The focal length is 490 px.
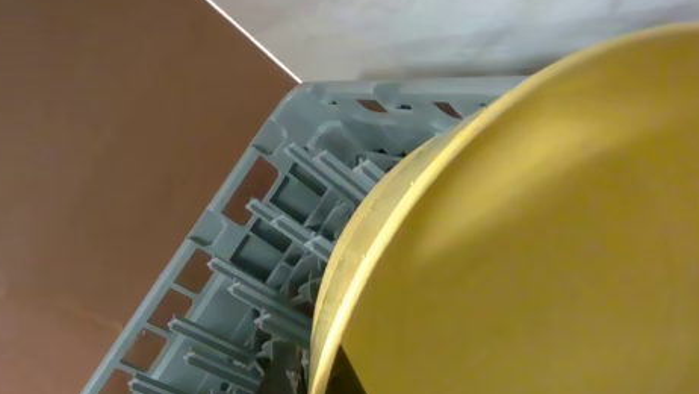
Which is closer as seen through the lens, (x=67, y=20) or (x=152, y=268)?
(x=67, y=20)

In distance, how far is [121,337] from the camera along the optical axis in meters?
0.417

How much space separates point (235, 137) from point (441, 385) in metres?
0.593

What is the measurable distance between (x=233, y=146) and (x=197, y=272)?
29.1 cm

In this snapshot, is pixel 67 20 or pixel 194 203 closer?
pixel 67 20

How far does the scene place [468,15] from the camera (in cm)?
36.1

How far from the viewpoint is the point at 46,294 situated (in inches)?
23.22

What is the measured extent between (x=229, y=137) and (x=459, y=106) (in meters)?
0.432

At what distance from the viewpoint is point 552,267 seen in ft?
0.470

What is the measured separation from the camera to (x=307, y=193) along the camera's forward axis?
0.471 metres

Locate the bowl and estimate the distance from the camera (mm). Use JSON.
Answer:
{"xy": [589, 252], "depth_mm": 143}

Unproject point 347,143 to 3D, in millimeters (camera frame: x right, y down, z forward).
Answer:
(-3, -51, 469)

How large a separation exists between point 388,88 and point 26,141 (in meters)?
0.459

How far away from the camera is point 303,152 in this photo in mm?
458

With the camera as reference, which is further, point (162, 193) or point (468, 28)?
point (162, 193)

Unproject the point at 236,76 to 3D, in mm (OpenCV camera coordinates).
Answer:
(-157, -167, 672)

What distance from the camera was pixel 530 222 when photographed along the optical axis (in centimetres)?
13.6

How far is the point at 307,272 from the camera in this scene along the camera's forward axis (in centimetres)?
43.1
